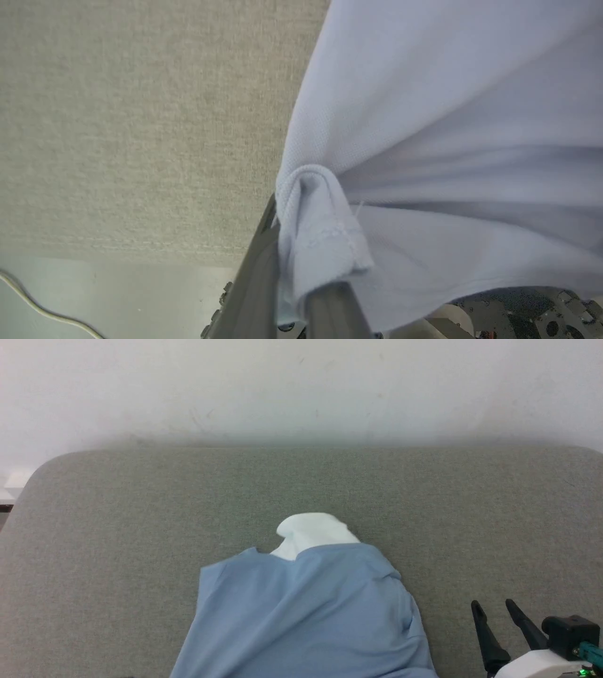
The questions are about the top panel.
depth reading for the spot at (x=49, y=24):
12.8 cm.
